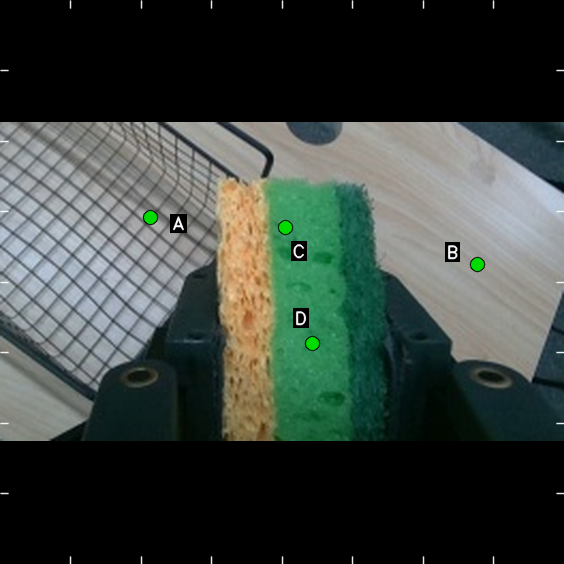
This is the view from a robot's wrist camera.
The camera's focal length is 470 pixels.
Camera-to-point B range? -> about 37.9 centimeters
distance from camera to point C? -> about 8.3 centimeters
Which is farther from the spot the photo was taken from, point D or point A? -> point A
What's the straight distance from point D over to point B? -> about 33.8 centimeters
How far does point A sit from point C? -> about 26.0 centimeters
